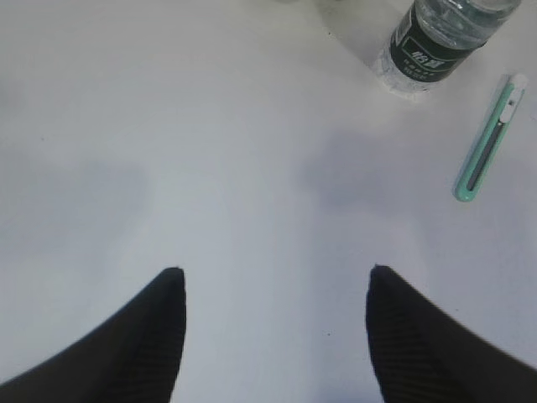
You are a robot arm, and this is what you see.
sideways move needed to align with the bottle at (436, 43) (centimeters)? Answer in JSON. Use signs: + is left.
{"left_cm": -11.4}
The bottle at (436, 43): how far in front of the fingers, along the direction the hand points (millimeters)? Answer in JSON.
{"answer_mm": 209}
